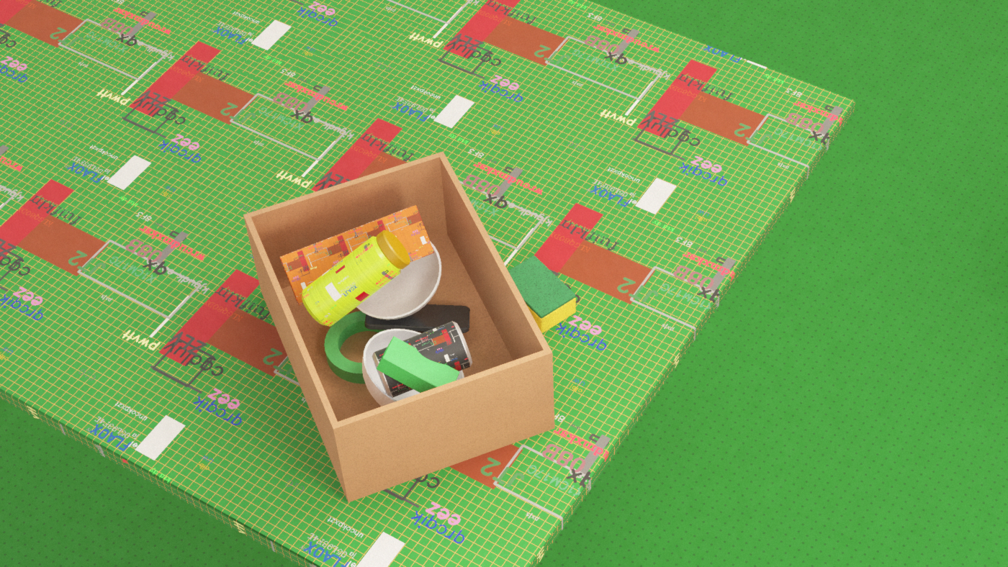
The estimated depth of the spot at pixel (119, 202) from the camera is 2.66 meters.
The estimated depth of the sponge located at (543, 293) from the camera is 2.45 meters.
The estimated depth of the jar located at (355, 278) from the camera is 2.28 meters.
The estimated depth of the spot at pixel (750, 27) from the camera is 4.20 meters.
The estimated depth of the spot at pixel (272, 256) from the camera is 2.47 meters.
